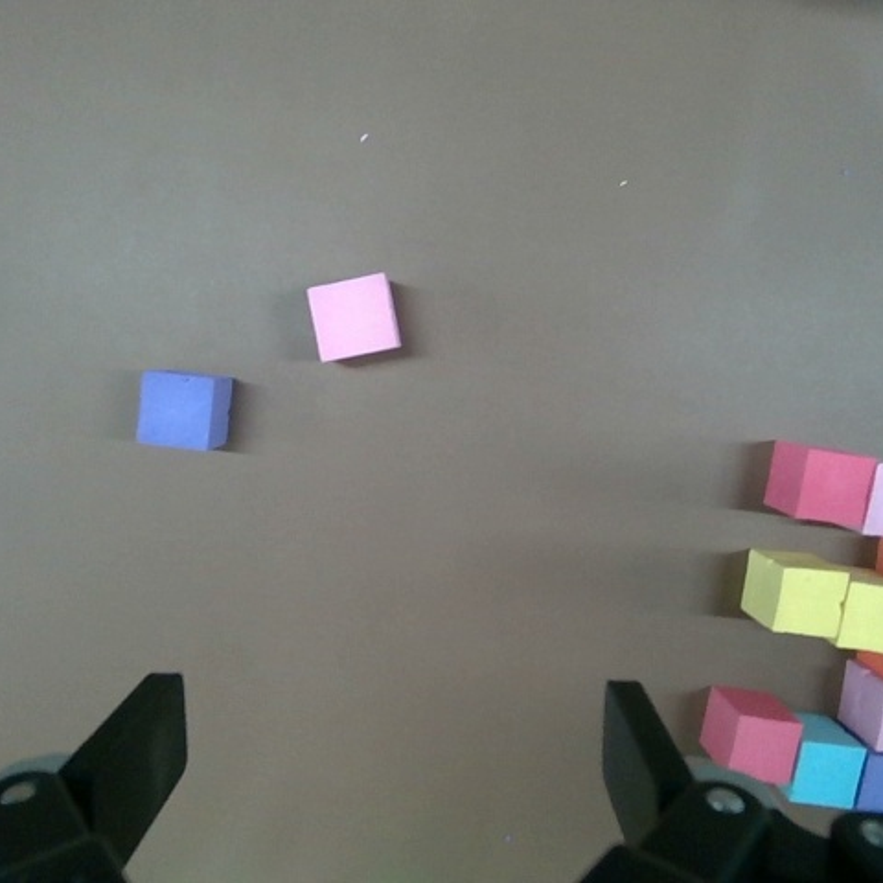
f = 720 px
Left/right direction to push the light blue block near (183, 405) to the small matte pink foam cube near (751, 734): right.
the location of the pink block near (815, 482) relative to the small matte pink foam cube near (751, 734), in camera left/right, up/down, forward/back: 4.1 cm to the right, 22.4 cm up and 2.9 cm back
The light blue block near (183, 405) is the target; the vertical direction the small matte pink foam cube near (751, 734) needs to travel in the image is up.
